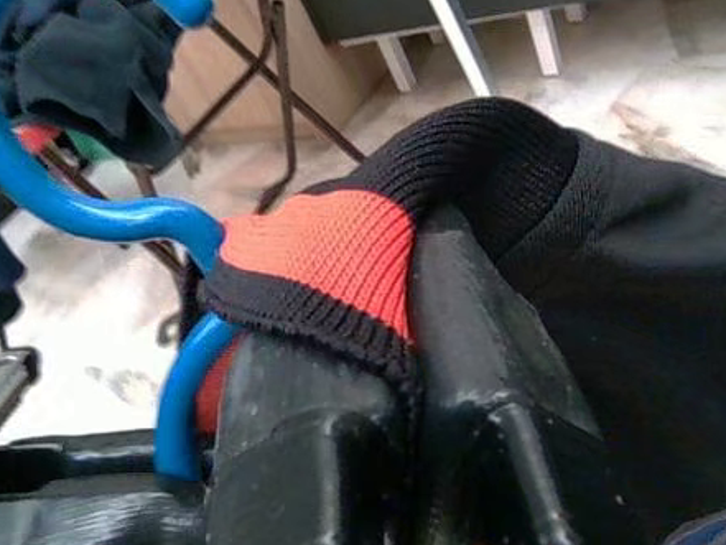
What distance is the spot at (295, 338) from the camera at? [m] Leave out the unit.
0.063
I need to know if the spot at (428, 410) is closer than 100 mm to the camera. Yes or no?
Yes
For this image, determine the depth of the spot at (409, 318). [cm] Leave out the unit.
6.7
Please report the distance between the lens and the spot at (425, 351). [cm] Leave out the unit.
6.4
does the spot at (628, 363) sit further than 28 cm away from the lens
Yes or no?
No
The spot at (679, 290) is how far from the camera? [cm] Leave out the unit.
11.6
